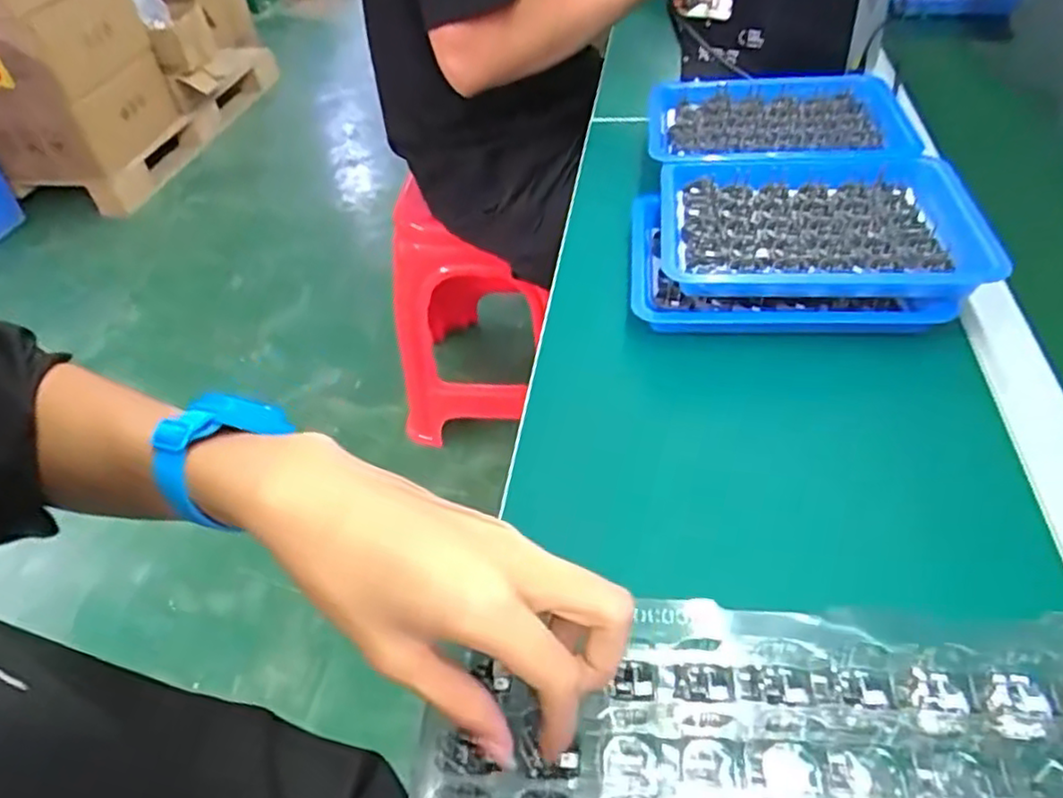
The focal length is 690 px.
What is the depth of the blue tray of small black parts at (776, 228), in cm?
50.6
